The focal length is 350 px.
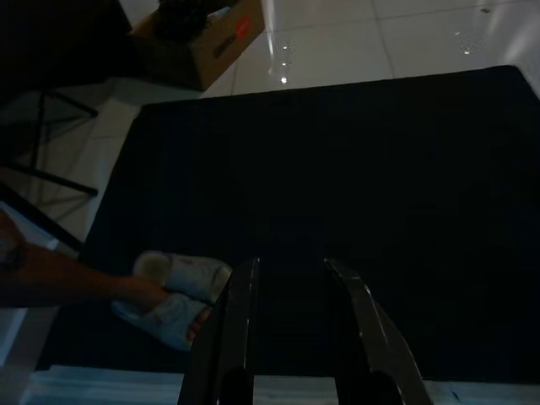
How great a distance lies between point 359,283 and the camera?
91mm

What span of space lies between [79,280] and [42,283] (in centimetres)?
7.5

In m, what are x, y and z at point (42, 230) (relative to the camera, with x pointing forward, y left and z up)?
(0.982, 0.662, -0.083)

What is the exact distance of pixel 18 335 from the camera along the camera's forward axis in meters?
0.763

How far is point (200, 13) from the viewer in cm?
141.7

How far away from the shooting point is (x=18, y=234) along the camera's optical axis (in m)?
0.493

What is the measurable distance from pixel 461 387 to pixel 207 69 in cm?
135.1

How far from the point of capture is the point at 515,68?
1.145 m

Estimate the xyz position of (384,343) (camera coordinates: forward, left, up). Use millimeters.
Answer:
(73, -24, -30)

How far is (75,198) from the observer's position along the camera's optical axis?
49.68 inches

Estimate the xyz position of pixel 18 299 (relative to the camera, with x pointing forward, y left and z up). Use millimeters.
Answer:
(497, 370, -143)

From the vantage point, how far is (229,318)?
8.0 cm

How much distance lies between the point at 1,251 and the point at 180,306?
35.3 cm

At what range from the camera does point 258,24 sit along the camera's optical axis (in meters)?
1.603

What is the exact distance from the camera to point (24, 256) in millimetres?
488
